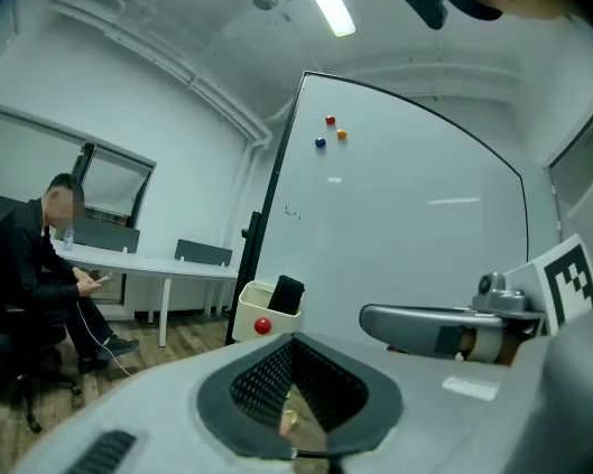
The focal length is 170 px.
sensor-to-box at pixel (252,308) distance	0.282 metres
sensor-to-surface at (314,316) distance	0.376 metres
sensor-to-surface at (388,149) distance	0.440 metres
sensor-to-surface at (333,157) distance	0.436 metres
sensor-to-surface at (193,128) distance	1.719 metres
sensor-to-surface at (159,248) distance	1.604 metres
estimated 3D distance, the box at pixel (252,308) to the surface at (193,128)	2.387 metres
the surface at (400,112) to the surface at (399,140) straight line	0.137 metres
